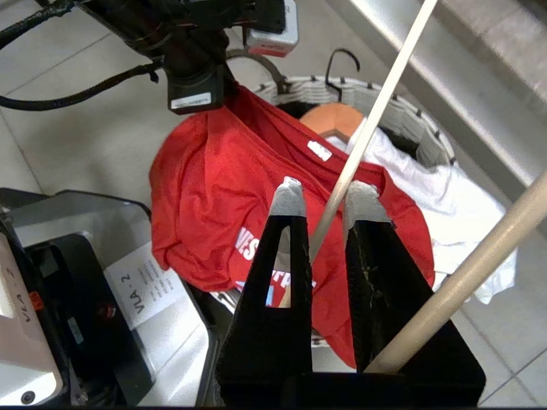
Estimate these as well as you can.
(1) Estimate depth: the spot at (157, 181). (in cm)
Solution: The depth is 49.1 cm.
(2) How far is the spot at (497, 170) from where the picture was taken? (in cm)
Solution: It's roughly 75.0 cm from the lens.
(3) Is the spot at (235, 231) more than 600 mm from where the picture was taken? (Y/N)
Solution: N
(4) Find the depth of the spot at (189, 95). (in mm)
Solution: Maybe 346 mm.
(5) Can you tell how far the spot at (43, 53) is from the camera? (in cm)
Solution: Around 100.5 cm.
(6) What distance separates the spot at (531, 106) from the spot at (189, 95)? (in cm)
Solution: Around 53.9 cm, point to point.
